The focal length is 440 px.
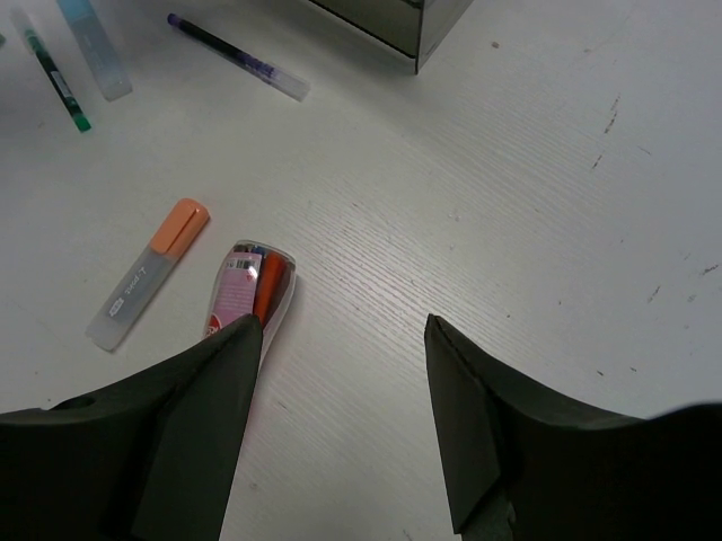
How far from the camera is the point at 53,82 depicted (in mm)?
358

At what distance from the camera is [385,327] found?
0.30m

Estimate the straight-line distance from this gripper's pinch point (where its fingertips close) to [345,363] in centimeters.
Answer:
15.2

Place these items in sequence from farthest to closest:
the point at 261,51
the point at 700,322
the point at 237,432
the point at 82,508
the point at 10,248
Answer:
the point at 261,51 → the point at 10,248 → the point at 700,322 → the point at 237,432 → the point at 82,508

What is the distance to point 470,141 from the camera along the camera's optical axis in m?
0.34

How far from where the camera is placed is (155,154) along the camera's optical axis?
1.129ft

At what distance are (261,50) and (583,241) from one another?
298 mm

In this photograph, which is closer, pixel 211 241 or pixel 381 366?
pixel 381 366

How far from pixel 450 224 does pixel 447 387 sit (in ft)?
0.71

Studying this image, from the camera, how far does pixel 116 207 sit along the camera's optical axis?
0.33m

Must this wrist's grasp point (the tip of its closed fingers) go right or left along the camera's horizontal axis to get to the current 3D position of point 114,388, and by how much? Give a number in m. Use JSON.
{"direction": "left", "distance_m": 0.042}

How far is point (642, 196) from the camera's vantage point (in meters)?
0.32

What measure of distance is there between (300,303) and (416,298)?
81 millimetres

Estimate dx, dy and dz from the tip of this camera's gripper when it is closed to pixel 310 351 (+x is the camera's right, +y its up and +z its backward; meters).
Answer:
(-0.028, -0.033, -0.150)

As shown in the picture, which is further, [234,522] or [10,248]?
[10,248]

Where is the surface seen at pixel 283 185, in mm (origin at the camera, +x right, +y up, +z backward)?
(-58, 69, -333)

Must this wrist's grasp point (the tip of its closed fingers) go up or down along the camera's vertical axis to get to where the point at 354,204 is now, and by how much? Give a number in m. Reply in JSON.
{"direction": "up", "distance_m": 0.070}

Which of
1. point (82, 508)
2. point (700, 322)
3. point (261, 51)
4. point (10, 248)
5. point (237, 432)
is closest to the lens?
point (82, 508)

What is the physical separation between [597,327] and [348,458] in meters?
0.19

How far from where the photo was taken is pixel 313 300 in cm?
30.8

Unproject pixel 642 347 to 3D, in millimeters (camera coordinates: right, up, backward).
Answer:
(187, -47, -292)

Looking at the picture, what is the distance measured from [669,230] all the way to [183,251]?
349 millimetres

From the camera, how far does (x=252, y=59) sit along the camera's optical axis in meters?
0.36

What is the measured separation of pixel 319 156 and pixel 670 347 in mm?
280

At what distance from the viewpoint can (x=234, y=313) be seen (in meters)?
0.26

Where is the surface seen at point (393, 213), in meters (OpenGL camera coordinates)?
(0.023, 0.047, -0.324)
